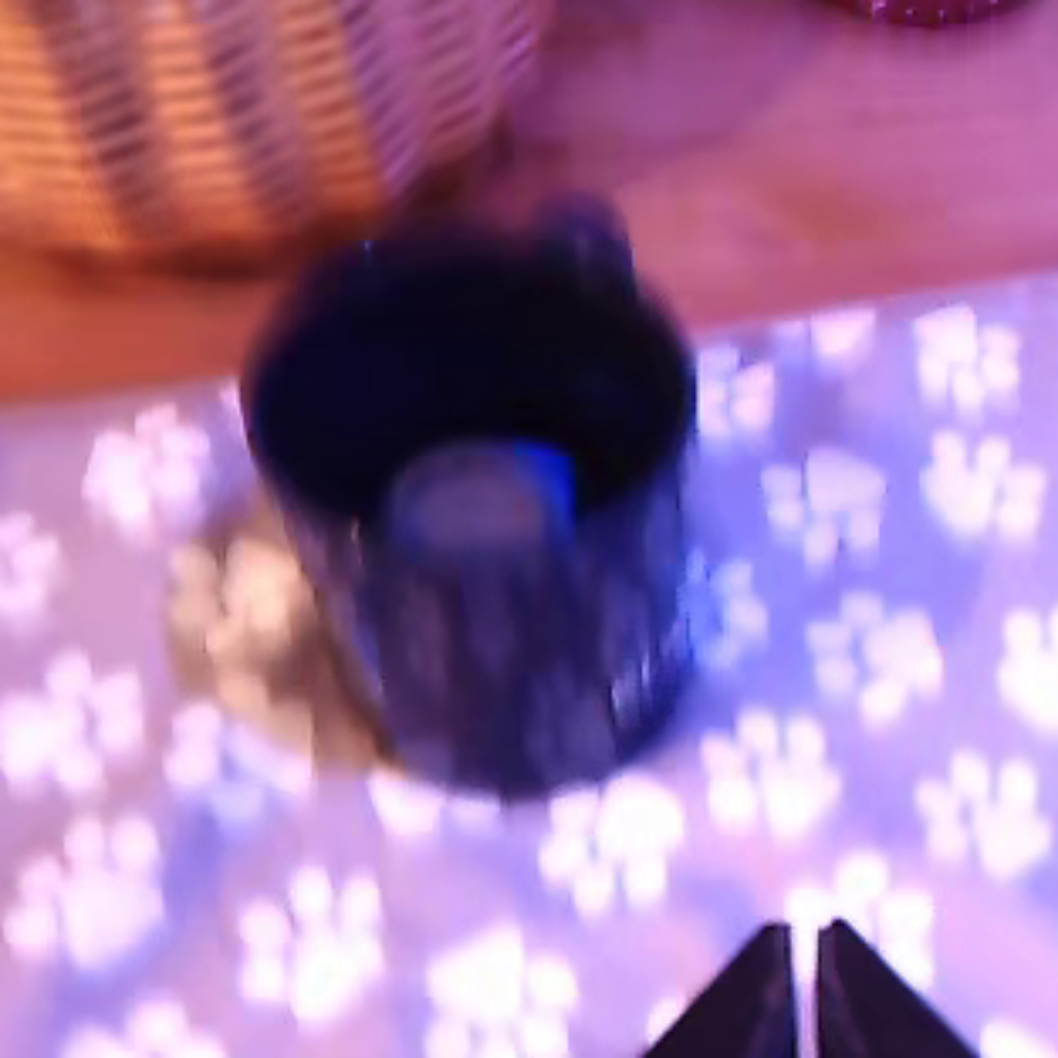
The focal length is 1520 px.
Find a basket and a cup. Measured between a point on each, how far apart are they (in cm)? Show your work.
Basket: at (207, 42), depth ≈ 34.4 cm
Cup: at (464, 397), depth ≈ 33.2 cm
Difference in the image plane ≈ 10.1 cm
Depth difference = 34.4 - 33.2 = 1.2 cm
Total distance = sqrt(difference in the image plane^2 + depth difference^2) = sqrt(10.1^2 + 1.2^2) = 10.2 cm
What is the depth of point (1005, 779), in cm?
34.1
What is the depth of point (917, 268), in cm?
42.9
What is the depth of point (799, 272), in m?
0.427
